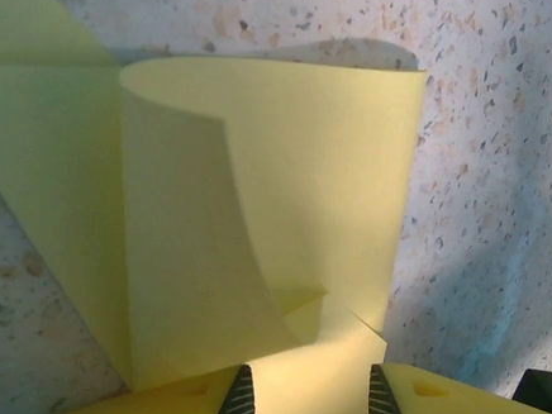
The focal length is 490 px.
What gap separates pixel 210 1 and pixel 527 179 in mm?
118

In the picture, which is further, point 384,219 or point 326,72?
point 384,219

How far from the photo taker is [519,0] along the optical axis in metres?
0.113

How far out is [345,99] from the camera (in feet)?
0.280

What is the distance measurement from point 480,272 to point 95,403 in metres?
0.114

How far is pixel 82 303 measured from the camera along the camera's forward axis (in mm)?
69

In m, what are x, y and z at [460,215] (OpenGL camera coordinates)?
(0.048, -0.002, -0.127)

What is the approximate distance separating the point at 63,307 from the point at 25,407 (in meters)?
0.015

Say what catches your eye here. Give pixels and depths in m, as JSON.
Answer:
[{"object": "yellow paper", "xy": [303, 180], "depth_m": 0.085}]

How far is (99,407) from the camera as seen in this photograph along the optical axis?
0.237ft

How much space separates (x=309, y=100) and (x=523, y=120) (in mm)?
82

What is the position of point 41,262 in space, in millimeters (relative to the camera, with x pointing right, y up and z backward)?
(-30, -7, -64)

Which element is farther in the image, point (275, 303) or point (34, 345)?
point (275, 303)

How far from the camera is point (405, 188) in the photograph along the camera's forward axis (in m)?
0.105

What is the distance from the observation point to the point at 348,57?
3.36 inches

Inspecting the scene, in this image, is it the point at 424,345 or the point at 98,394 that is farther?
the point at 424,345

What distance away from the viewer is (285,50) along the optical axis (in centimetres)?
7.7

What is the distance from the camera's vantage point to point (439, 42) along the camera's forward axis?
9.9 cm
